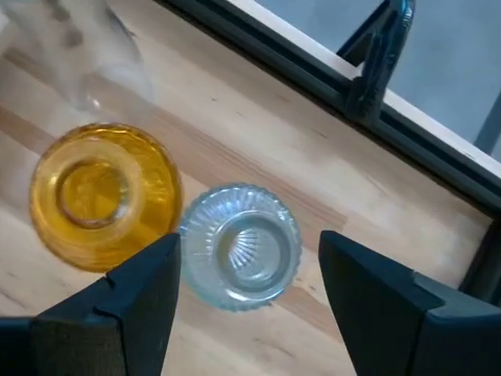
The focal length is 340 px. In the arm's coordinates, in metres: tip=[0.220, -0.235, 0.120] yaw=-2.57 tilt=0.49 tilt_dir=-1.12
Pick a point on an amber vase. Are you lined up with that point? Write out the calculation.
Amber vase: pixel (104, 196)
Spot straight below the gripper: (240, 242)
Error right in the image ≈ -0.059 m
Error up in the image ≈ 0.020 m
Image right, in the arm's axes = (cos(yaw), sin(yaw)) = (cos(-2.57), sin(-2.57)) = (-0.841, -0.541)
Image up, in the arm's axes = (-sin(yaw), cos(yaw)) = (0.541, -0.841)
Move = error right · image right + error up · image up = -0.059 · (-0.841, -0.541) + 0.020 · (0.541, -0.841) = (0.060, 0.015) m
Goal = tip + move = (0.220, -0.235) + (0.060, 0.015) = (0.280, -0.220) m
Length of the move = √(0.060² + 0.015²) = 0.062 m
Lined up (within 0.02 m)? 0.062 ≥ 0.02, so no
